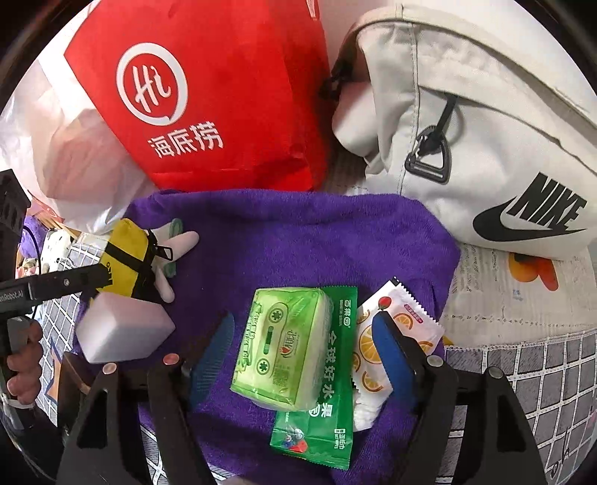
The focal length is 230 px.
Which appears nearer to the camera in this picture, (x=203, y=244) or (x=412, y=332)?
(x=412, y=332)

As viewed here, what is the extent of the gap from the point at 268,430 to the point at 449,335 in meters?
0.150

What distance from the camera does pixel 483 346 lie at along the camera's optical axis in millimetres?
127

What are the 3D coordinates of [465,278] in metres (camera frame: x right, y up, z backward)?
(0.138, -0.021, -0.159)

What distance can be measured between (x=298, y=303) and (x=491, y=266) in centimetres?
17.8

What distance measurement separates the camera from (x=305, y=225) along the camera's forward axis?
7.84 inches

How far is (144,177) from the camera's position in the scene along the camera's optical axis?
0.256 metres

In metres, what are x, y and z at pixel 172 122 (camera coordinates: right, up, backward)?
(-0.112, 0.113, -0.150)

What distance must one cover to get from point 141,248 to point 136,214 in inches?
3.98

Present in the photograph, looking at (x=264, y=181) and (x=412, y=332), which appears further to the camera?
(x=264, y=181)

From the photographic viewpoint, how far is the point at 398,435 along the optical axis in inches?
3.69

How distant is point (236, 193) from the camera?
0.642 feet

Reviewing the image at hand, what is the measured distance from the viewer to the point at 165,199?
21.6cm

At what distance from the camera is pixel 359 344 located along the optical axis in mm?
135

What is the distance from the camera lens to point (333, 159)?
225 mm

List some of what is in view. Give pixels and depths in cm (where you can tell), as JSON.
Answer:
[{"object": "green tissue pack", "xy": [284, 347], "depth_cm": 12.1}, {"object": "red fabric bag", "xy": [209, 93], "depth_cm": 12.4}, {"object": "pale Nike bag", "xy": [485, 131]}, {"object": "purple towel", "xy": [299, 239], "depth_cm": 19.6}, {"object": "small plush toy", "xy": [179, 239], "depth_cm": 20.3}, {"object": "green wipe sachet", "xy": [328, 422], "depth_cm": 11.0}]

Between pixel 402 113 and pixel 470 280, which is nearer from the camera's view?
pixel 402 113

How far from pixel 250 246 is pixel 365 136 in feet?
0.444
